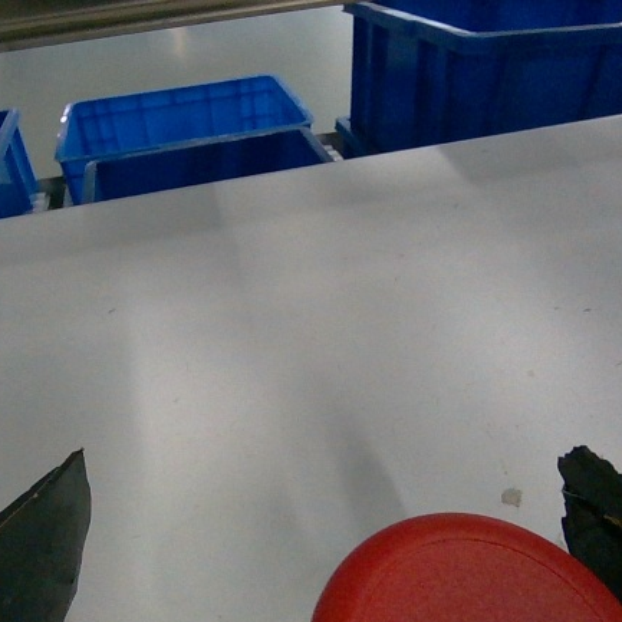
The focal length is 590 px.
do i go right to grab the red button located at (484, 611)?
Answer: yes
